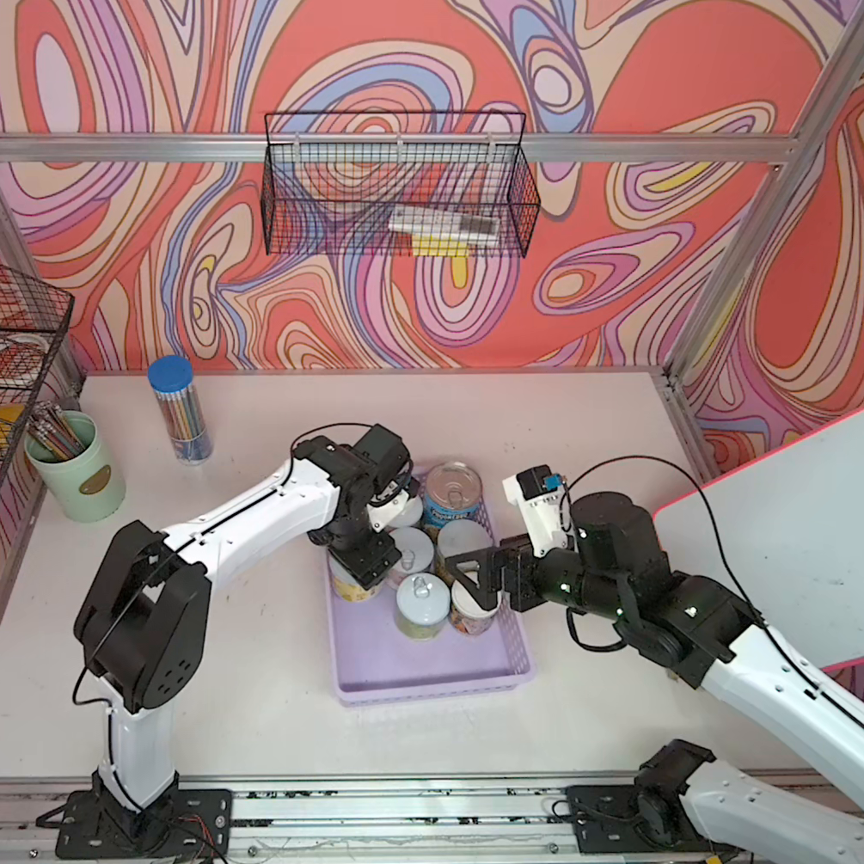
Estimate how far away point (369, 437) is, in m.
0.729
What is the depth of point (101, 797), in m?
0.653
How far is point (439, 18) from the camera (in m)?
0.810
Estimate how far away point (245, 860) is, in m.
0.729
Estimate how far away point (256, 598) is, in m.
0.925
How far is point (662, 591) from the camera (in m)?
0.581
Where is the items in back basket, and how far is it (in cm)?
(435, 232), 92.2 cm
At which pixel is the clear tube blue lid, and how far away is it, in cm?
(171, 380), 94.4 cm
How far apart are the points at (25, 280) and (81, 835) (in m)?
0.693
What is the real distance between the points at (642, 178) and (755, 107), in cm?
16.0
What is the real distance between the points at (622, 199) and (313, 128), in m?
0.504
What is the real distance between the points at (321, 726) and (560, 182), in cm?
87.1
